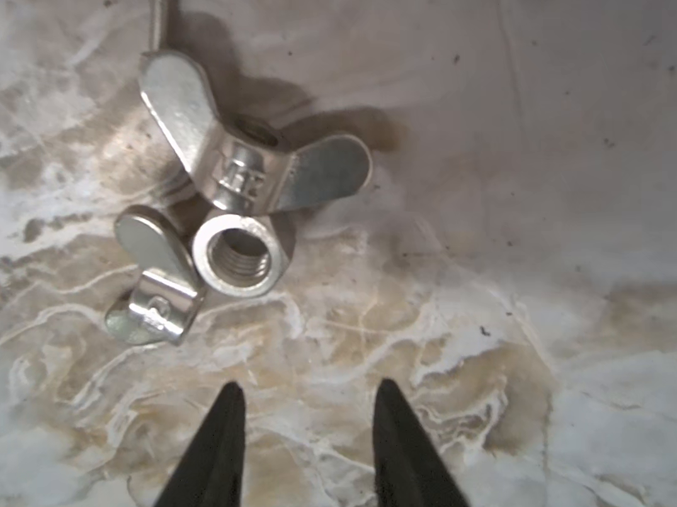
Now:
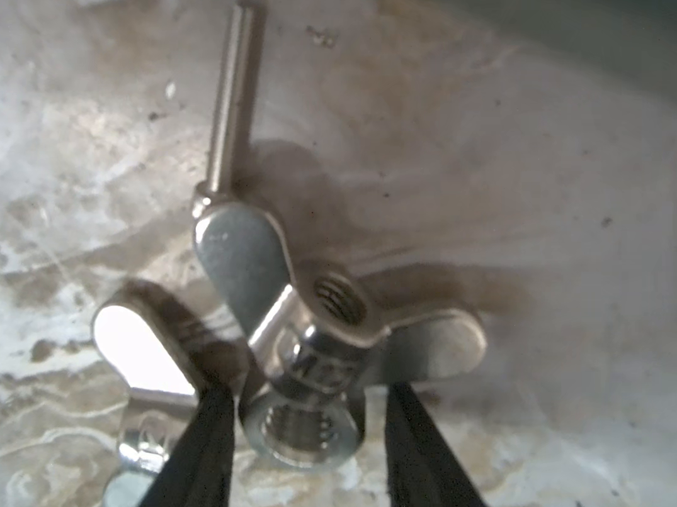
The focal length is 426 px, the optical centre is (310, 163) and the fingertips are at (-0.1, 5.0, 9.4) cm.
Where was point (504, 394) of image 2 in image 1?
[406, 226]
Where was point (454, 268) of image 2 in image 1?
[349, 113]
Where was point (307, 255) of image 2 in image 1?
[236, 111]
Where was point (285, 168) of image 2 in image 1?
[211, 37]
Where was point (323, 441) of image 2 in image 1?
[260, 270]
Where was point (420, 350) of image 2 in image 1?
[322, 170]
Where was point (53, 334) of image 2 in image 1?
[41, 212]
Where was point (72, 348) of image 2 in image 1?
[57, 224]
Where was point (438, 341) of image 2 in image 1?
[335, 158]
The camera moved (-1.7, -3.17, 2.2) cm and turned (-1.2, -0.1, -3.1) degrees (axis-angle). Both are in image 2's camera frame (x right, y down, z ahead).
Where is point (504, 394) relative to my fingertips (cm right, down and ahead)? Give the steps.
Same point in image 1: (406, 226)
Lens distortion: small
Without the rotation = (406, 226) rotated by (1.2, 0.1, 3.1) degrees = (403, 222)
Disparity in y = 222 - 394 = -172 px
Pixels from centre = 222 - 163 = 59 px
Depth = (focal length * move down - pixels from centre * move ahead) / disparity = (426 * (-3.17) - 59 * 2.2) / (-172) = (-1350.42 - 129.8) / (-172) = -1480.22 / (-172) = 8.6 cm
Right of the camera ≈ 3.9 cm
Down from the camera ≈ 4.4 cm
Offset = (right, down, depth) - fingertips = (3.9, 4.4, 8.6) - (-0.1, 5.0, 9.4) = (4.0, -0.6, -0.8) cm
Would closing now pinch that exact spot? maybe
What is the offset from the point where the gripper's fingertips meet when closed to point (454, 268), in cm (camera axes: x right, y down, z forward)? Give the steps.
Same point in image 1: (349, 113)
Lens distortion: small
Without the rotation = (349, 113) rotated by (1.2, 0.1, 3.1) degrees = (353, 106)
Disparity in y = 106 - 268 = -162 px
Pixels from centre = 106 - 163 = -57 px
Depth = (focal length * move down - pixels from centre * move ahead) / disparity = (426 * (-3.17) - (-57) * 2.2) / (-162) = (-1350.42 - (-125.4)) / (-162) = -1225.02 / (-162) = 7.6 cm
Right of the camera = (x - centre x) * depth / focal length = (454 - 310) * 7.6 / 426 = 2.6 cm
Down from the camera = (y - centre y) * depth / focal length = (268 - 163) * 7.6 / 426 = 1.9 cm
Offset = (right, down, depth) - fingertips = (2.6, 1.9, 7.6) - (-0.1, 5.0, 9.4) = (2.7, -3.1, -1.8) cm
Would closing now pinch that exact spot? no
